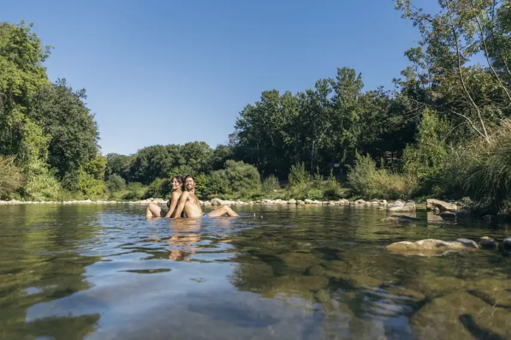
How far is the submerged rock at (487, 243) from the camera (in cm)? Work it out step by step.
Edges: (478, 242), (498, 244)
Actual size ≈ 26.7 cm
Size in pixels = √((498 − 478)² + (244 − 242)²) = 20 px
Focal length ≈ 340 px
Distance = focal length × actual size ÷ size in pixels = 340 × 26.7 ÷ 20 = 453.9 cm
